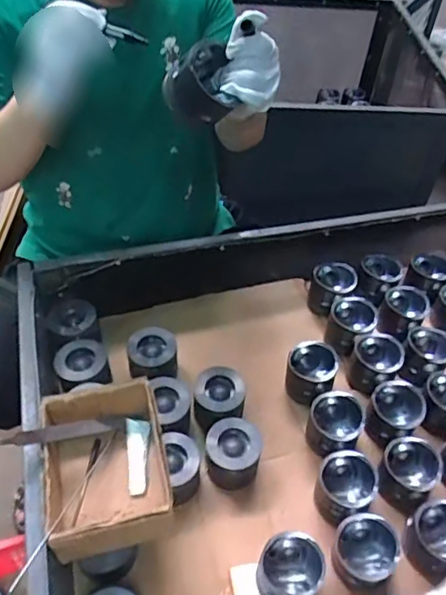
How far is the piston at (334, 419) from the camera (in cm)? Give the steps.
Endpoints: (331, 390), (331, 453)
True span ≈ 10.1 cm
Span in pixels = 453 − 390 = 63 px
Focal length ≈ 550 px
Distance = focal length × true span / span in pixels = 550 × 10.1 / 63 = 88.2 cm
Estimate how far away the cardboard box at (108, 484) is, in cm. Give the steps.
Endpoints: (104, 385), (104, 552)
True span ≈ 22.8 cm
Span in pixels = 552 − 385 = 167 px
Distance = focal length × true span / span in pixels = 550 × 22.8 / 167 = 75.1 cm
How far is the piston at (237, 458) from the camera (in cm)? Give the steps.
Endpoints: (232, 417), (232, 491)
True span ≈ 11.5 cm
Span in pixels = 491 − 417 = 74 px
Distance = focal length × true span / span in pixels = 550 × 11.5 / 74 = 85.5 cm
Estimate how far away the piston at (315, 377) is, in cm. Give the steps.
Endpoints: (307, 340), (307, 406)
True span ≈ 11.4 cm
Span in pixels = 406 − 340 = 66 px
Distance = focal length × true span / span in pixels = 550 × 11.4 / 66 = 95.0 cm
